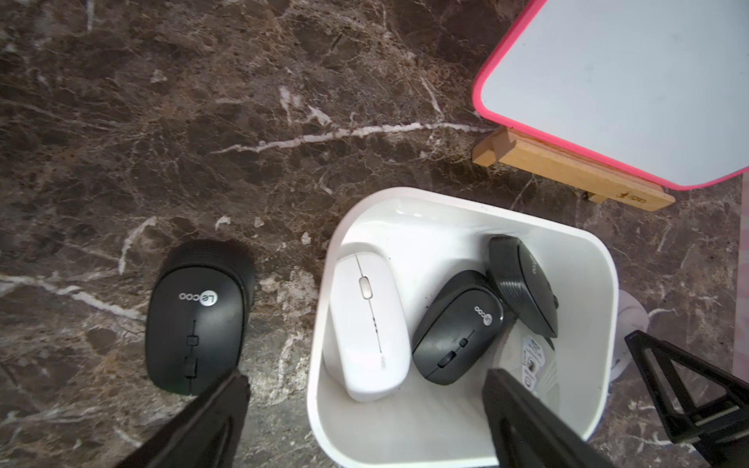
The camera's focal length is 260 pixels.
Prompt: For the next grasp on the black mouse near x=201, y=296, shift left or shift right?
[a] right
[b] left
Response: b

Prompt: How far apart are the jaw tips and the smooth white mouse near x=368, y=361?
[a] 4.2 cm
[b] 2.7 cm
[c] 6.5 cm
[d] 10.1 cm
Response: d

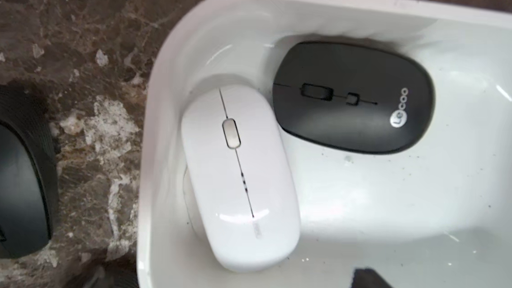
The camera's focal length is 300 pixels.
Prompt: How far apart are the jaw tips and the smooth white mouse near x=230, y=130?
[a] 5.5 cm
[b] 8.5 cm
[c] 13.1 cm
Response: b

